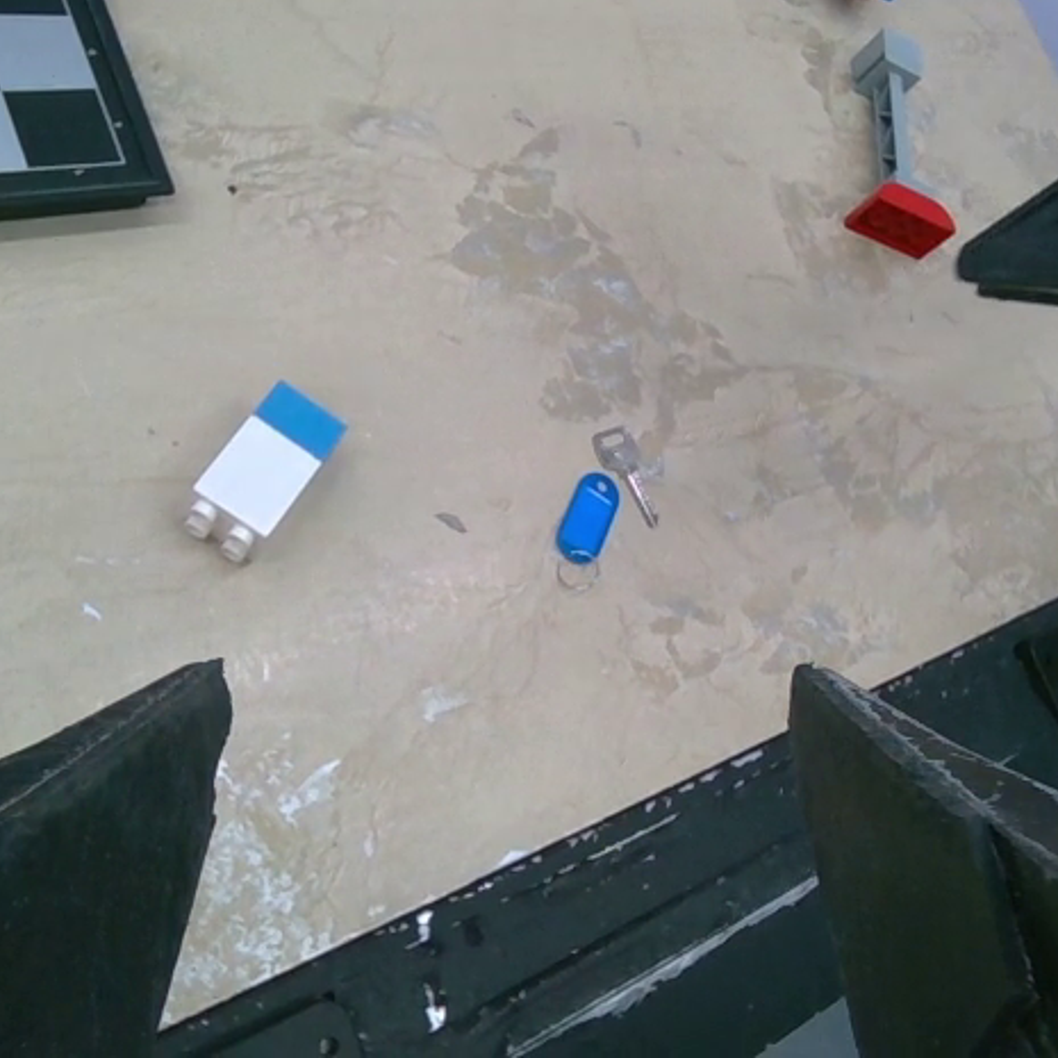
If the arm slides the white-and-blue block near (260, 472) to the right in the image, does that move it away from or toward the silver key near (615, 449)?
Toward
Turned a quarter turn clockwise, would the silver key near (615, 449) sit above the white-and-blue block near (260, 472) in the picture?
No
